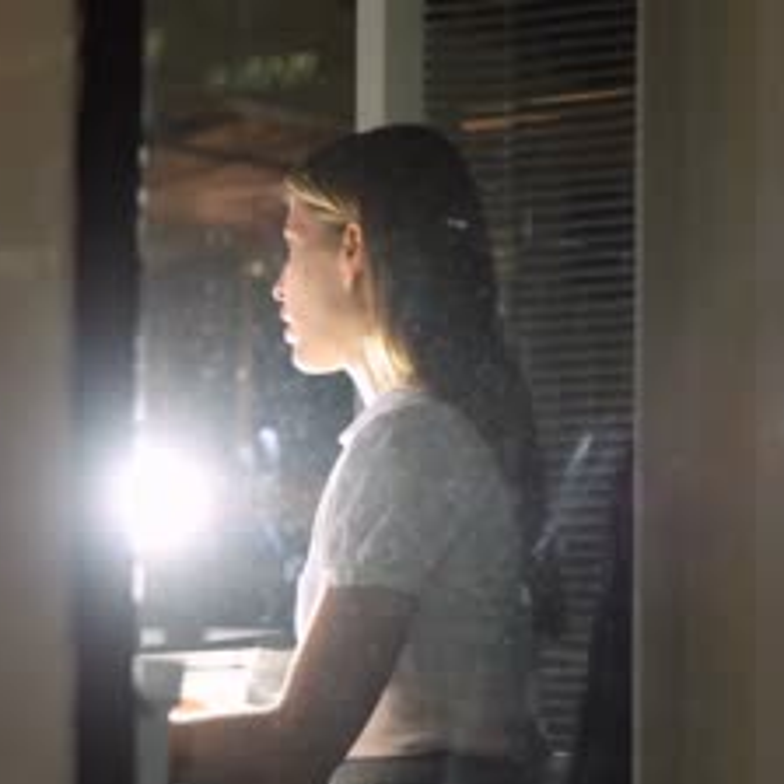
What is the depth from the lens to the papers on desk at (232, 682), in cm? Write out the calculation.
Edges: (180, 684), (285, 678)
Physical size across the view ≈ 10.8 cm
Apparent size = √((285 - 180)² + (684 - 678)²) = 105 px
Focal length ≈ 2330 px
Depth = focal length · physical size / apparent size = 2330 · 10.8 / 105 = 239.7 cm
